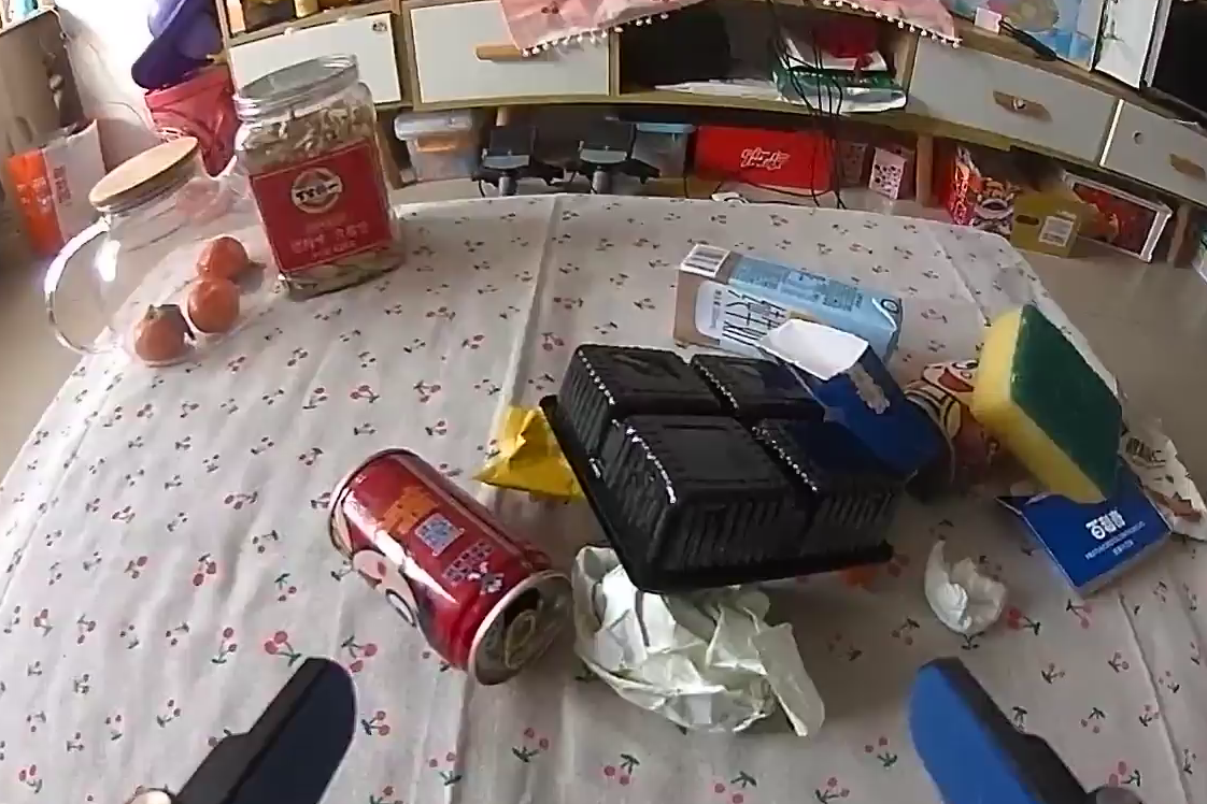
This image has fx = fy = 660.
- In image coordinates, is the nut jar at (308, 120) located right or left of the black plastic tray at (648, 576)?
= left
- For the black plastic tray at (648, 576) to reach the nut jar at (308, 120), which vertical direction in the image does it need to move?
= up
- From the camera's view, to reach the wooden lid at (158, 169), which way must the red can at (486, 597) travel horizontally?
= left
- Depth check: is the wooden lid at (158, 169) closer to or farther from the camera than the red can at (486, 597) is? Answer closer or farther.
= farther
